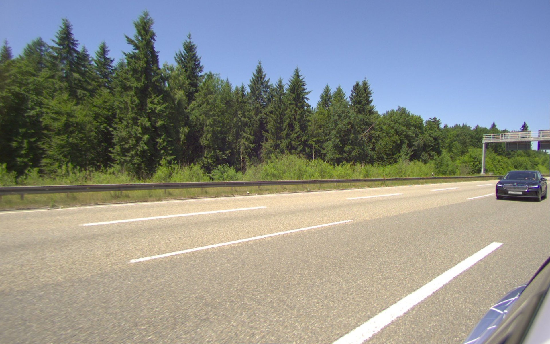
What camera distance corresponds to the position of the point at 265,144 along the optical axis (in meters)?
61.1

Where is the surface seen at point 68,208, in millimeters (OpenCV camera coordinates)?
(-7541, 1432, 10551)

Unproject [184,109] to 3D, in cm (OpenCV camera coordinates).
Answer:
(-1772, -1157, 5782)

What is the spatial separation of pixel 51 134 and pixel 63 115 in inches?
141

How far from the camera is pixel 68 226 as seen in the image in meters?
7.21

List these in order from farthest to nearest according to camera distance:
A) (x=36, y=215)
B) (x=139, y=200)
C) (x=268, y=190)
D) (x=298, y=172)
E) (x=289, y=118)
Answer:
(x=289, y=118), (x=298, y=172), (x=268, y=190), (x=139, y=200), (x=36, y=215)

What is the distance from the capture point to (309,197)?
15659 mm

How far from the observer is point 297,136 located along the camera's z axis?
67.4 metres

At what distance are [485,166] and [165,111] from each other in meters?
63.3

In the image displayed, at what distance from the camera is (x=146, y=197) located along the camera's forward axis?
13.2m

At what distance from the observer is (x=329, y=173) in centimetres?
3038

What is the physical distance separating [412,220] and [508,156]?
304 feet

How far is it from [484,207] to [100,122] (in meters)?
55.3

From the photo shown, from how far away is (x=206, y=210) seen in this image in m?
10.2

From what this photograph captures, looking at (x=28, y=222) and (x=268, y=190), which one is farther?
(x=268, y=190)

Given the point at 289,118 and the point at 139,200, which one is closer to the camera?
the point at 139,200

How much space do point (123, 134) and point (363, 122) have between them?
56068 millimetres

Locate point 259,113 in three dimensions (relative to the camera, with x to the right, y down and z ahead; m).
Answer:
(-2.72, -12.75, 68.31)

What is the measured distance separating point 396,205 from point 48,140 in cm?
4704

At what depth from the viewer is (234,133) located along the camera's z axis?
57.8 metres

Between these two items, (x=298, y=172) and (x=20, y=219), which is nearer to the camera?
(x=20, y=219)

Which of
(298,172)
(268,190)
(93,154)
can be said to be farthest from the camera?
(93,154)

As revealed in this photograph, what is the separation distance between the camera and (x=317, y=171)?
31.2 metres
